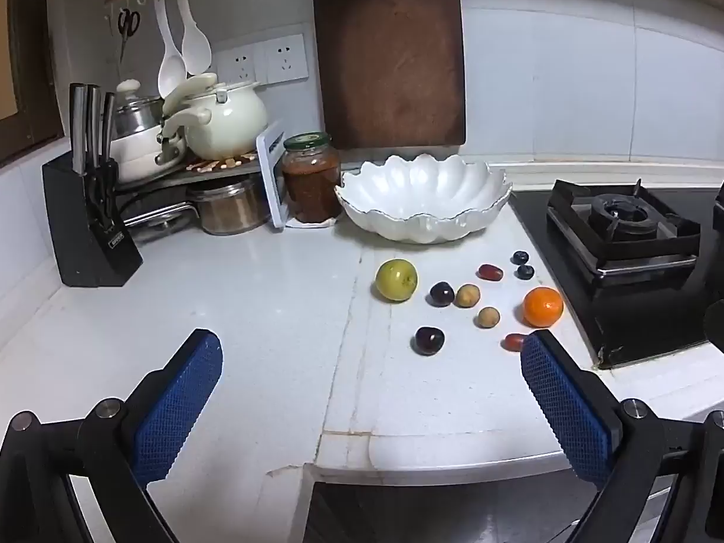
(1) A person facing toward the camera: which side of the green apple is the knife block @ (95, 251) on for them, right or left?
Solution: Right.
(2) If you stood facing the lens, would the knife block @ (95, 251) be on your right compared to the green apple?
Solution: Yes.
(3) Would a sleeve tailored to the jar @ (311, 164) be too loose on the green apple?
Solution: Yes.
(4) In a NumPy image array indexed as img[row, col] with row 0 at the top, is the row index of the jar larger than that of the knife block @ (95, 251)?
Solution: No.
